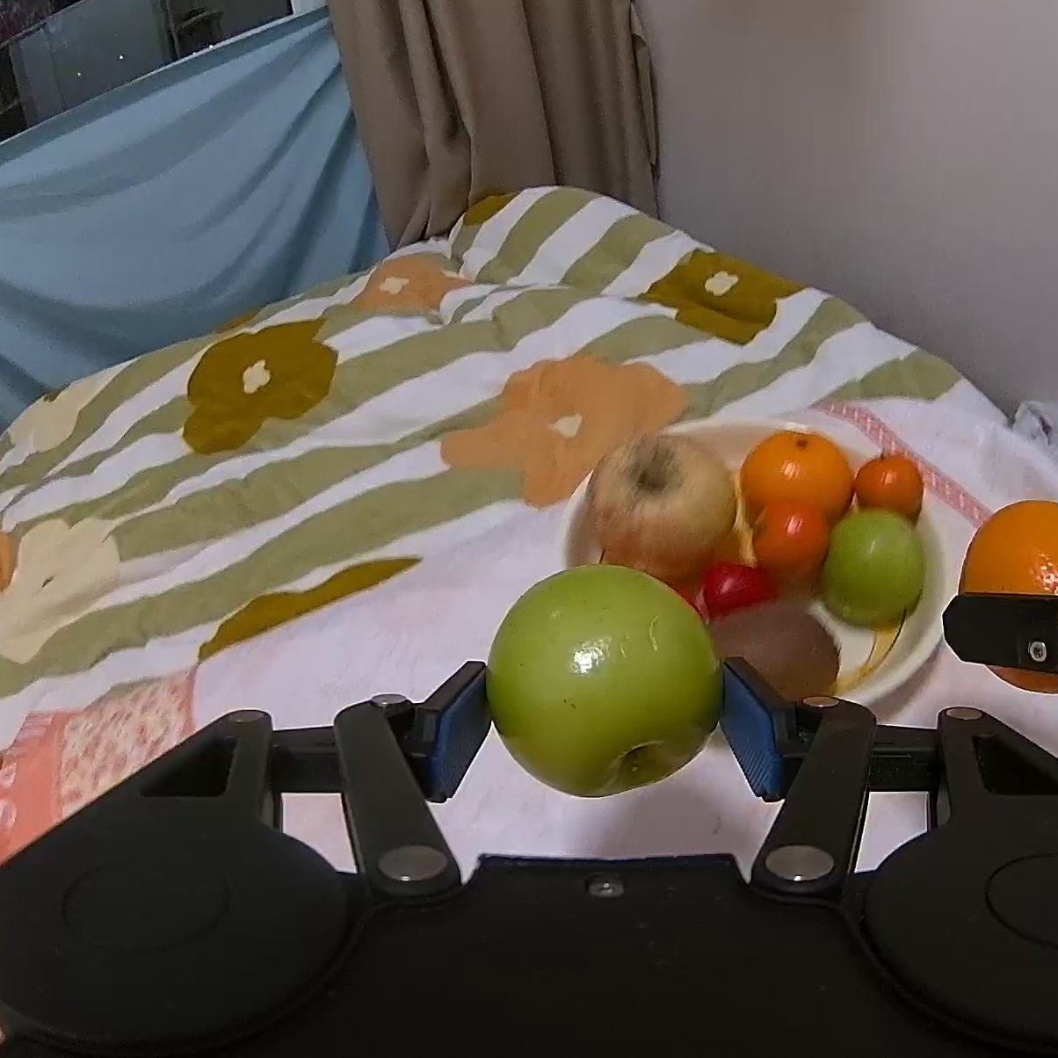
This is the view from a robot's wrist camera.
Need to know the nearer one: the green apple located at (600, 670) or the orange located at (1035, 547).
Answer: the green apple
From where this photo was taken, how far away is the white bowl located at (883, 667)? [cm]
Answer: 27.3 centimeters
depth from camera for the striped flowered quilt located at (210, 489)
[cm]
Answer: 69.9 centimeters
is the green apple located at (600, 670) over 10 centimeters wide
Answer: no
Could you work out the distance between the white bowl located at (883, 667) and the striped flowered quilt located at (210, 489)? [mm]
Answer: 753 millimeters
